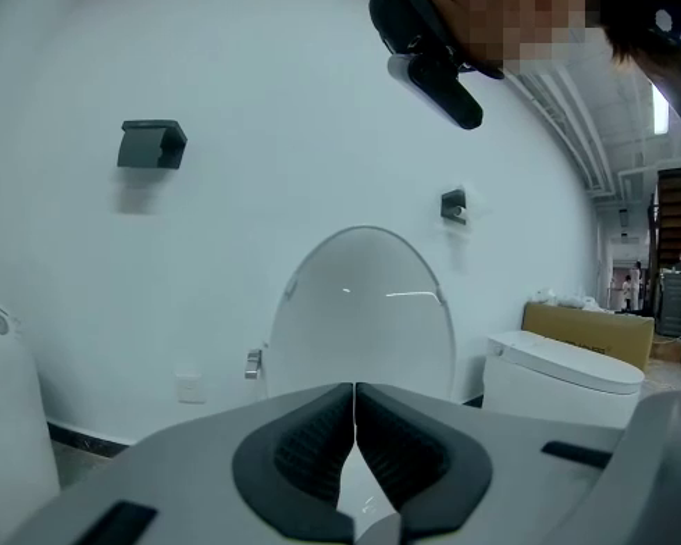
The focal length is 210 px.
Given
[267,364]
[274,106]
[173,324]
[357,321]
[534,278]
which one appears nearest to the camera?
[267,364]

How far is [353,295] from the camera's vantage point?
0.37m

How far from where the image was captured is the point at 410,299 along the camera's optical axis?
1.302 ft

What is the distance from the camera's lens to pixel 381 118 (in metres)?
0.76

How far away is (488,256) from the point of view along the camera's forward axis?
0.96 metres

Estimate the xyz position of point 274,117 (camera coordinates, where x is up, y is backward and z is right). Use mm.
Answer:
(535, -628, -232)

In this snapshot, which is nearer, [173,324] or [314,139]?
[173,324]

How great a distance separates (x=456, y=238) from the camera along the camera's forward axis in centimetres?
88.3

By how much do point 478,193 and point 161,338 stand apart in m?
1.33

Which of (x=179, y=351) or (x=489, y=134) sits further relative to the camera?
(x=489, y=134)

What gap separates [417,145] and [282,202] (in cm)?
64.1

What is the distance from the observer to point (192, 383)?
0.53 metres

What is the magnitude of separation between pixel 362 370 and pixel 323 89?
3.135 feet

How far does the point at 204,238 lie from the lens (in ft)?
1.85

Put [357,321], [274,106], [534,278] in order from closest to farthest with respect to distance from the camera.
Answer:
[357,321]
[274,106]
[534,278]

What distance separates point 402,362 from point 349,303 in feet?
0.51

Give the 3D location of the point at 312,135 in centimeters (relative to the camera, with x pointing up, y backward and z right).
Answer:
(48.1, -67.1, -10.4)

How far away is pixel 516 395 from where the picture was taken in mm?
643

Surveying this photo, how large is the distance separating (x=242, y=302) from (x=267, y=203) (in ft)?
1.01

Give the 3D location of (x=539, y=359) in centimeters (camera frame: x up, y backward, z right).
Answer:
(-33.0, -57.5, 76.7)

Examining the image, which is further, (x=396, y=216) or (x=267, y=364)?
(x=396, y=216)

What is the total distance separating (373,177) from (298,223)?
0.34 m

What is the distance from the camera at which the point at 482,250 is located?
94.8 cm
